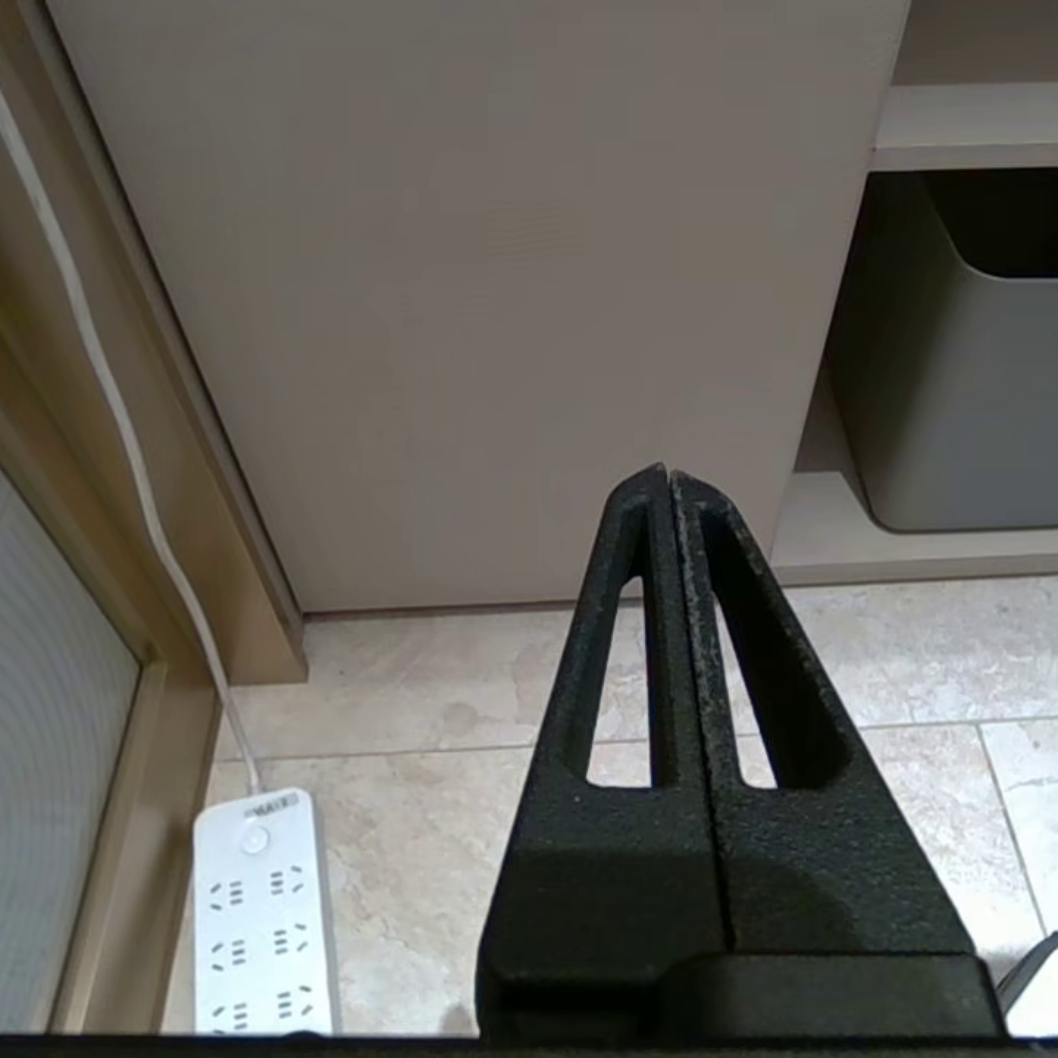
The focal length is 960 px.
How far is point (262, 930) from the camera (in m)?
0.67
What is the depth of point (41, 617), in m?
0.55
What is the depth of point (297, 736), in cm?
78.7
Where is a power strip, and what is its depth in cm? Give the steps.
Pixel: (262, 894)
Edges: (194, 917), (327, 910)
Size in the image = sqrt((327 - 194)**2 + (917 - 910)**2) = 133 px
Actual size ~ 9.5 cm
Depth = focal length * actual size / size in the image = 960 * 9.5 / 133 = 68.6 cm
